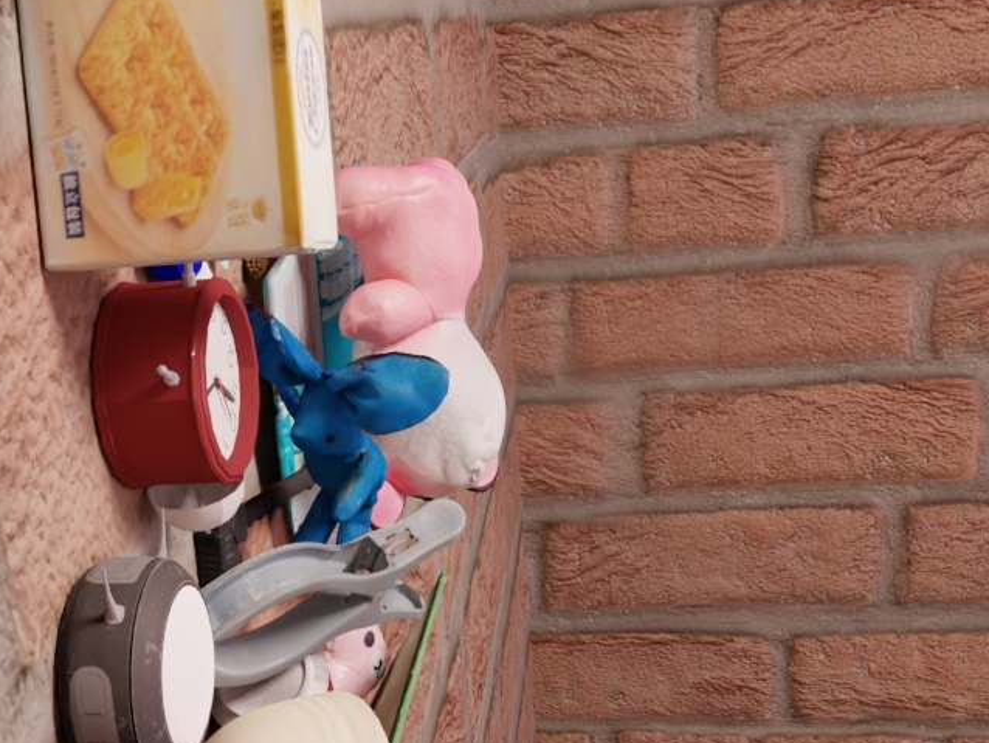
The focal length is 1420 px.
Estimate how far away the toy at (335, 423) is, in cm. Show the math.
Edges: (293, 334), (294, 539)
Actual size: about 10.4 cm
Apparent size = sqrt((294 - 293)^2 + (539 - 334)^2) = 205 px
Depth = focal length * actual size / apparent size = 1420 * 10.4 / 205 = 72.0 cm
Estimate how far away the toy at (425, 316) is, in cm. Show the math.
Edges: (392, 165), (442, 497)
Actual size: about 20.0 cm
Apparent size = sqrt((442 - 392)^2 + (497 - 165)^2) = 336 px
Depth = focal length * actual size / apparent size = 1420 * 20.0 / 336 = 84.5 cm
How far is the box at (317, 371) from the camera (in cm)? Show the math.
Edges: (314, 255), (350, 541)
Actual size: about 18.3 cm
Apparent size = sqrt((350 - 314)^2 + (541 - 255)^2) = 288 px
Depth = focal length * actual size / apparent size = 1420 * 18.3 / 288 = 90.2 cm
